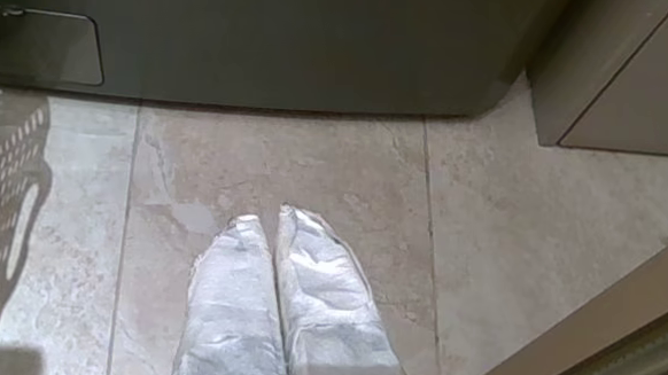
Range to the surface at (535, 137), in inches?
35.8
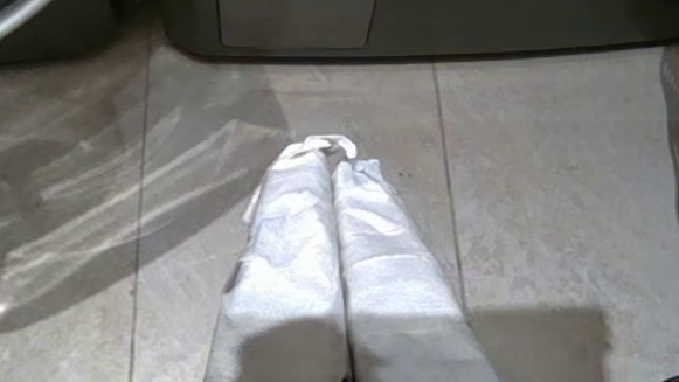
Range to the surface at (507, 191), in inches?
32.8
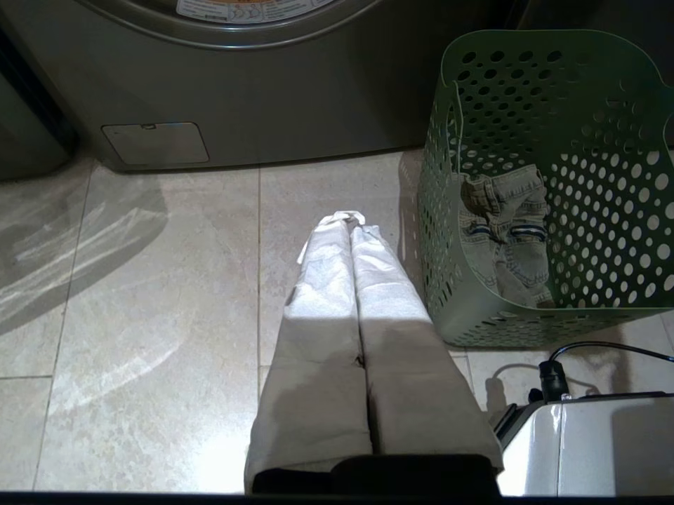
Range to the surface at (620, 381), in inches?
28.4
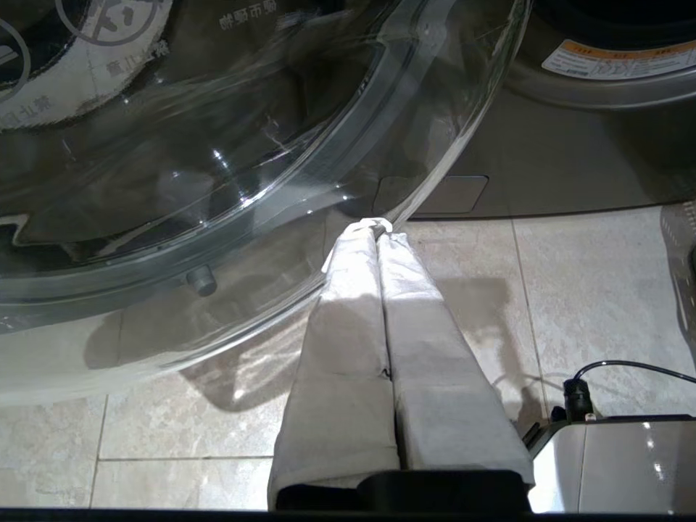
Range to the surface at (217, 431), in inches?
26.5
